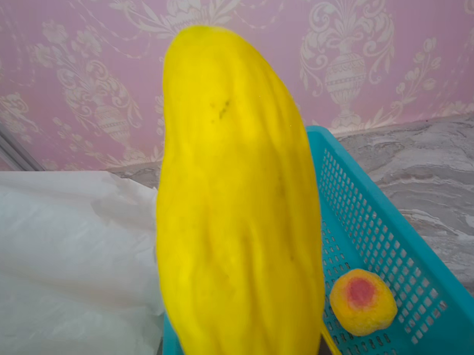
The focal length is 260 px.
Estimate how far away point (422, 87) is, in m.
0.54
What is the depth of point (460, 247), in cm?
35.0
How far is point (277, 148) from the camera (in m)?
0.07
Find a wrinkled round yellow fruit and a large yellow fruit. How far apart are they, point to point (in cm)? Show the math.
Wrinkled round yellow fruit: pixel (362, 298), depth ≈ 28.0 cm
Large yellow fruit: pixel (250, 148), depth ≈ 6.9 cm
Difference in the image plane ≈ 16.7 cm
Depth difference = 28.0 - 6.9 = 21.1 cm
Total distance = √(difference in the image plane² + depth difference²) = √(16.7² + 21.1²) = 26.9 cm
